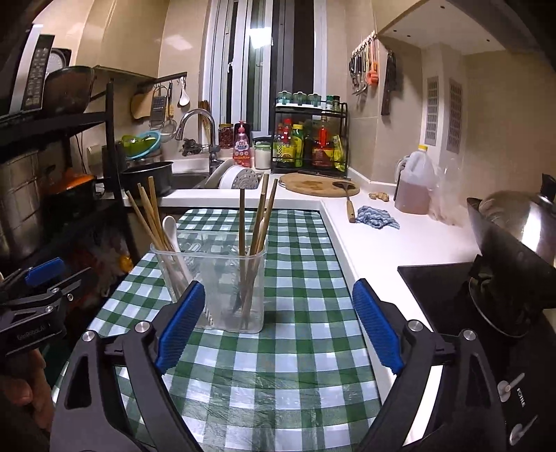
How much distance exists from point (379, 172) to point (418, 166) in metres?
0.194

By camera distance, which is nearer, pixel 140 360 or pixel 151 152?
pixel 140 360

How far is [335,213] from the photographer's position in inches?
24.51

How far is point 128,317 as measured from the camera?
0.295 m

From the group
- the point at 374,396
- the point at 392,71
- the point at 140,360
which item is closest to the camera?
the point at 140,360

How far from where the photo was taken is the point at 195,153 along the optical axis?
42.11 inches

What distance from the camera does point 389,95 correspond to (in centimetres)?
62.6

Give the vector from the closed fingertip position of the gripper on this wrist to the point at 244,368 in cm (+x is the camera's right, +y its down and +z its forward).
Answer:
(-4.7, 16.0, 11.9)

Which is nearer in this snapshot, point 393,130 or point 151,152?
point 393,130

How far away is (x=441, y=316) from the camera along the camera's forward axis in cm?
24.5

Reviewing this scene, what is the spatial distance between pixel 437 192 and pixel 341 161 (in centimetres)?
56.5

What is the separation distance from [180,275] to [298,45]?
1432 millimetres

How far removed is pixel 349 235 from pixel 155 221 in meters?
0.418

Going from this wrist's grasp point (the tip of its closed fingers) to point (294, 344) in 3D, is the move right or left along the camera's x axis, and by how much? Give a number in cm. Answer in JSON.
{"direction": "right", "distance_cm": 2.4}

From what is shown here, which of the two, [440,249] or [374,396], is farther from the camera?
[440,249]

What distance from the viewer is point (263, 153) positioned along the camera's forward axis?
1149 mm

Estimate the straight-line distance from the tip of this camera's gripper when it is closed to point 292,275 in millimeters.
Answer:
322

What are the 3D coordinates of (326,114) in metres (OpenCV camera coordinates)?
(0.261, -0.611, 1.018)

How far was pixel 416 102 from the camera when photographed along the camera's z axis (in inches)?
24.82

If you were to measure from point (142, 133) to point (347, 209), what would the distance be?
1.355 m

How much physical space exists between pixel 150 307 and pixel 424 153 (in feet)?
2.923

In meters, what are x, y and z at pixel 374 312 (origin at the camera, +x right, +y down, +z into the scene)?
(0.044, 0.039, 0.086)

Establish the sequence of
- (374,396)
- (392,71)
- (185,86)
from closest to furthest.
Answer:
(374,396) → (392,71) → (185,86)

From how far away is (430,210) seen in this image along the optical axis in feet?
2.113

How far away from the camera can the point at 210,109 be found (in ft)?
3.913

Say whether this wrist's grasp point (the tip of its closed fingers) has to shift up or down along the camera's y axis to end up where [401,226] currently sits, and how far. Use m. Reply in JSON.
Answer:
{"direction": "up", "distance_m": 0.039}

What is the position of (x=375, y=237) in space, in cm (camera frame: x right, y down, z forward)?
(24.1, 2.6, 49.1)
